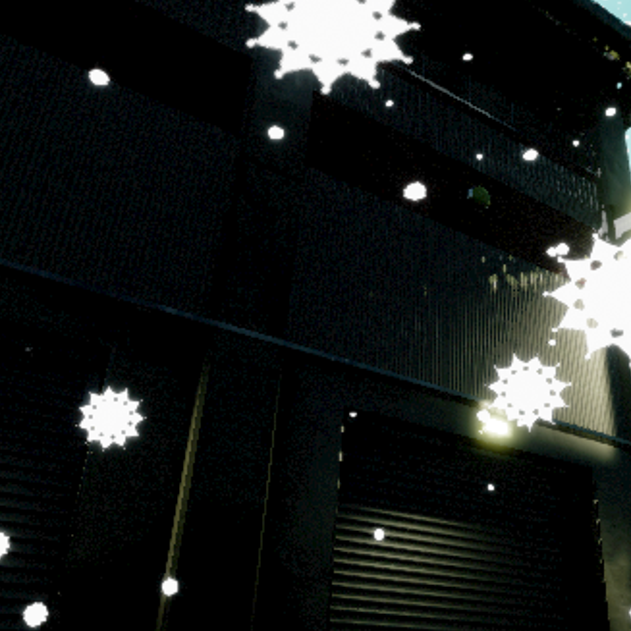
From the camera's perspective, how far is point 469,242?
10593 mm

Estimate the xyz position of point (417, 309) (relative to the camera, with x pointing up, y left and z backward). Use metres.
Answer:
(0.10, -1.59, -9.47)

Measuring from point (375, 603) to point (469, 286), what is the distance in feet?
16.7

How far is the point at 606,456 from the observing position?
34.8 ft

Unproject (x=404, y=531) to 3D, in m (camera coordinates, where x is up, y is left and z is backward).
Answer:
(-2.95, -1.24, -8.47)

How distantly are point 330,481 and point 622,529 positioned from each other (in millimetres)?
5640

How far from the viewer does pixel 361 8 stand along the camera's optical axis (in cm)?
77

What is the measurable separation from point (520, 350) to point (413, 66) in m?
5.62

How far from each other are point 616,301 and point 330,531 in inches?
283

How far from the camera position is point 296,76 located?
946cm

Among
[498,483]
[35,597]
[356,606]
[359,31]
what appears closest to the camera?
[359,31]

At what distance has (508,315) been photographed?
34.4 ft

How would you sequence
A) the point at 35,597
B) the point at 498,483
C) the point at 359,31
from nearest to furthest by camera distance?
the point at 359,31
the point at 35,597
the point at 498,483

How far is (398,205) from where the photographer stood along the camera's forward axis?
999cm

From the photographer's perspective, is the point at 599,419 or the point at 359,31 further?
the point at 599,419

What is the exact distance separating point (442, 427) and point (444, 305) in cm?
197

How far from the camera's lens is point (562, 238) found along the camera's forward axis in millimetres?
12026

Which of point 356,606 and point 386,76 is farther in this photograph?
point 386,76

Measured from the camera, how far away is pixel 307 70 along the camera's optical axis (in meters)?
9.63

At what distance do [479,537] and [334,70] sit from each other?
30.9 feet

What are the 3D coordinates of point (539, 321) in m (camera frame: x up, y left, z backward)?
(-0.09, -3.96, -10.86)

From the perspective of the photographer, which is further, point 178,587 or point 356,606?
point 356,606

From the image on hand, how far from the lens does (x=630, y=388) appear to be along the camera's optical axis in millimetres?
11288
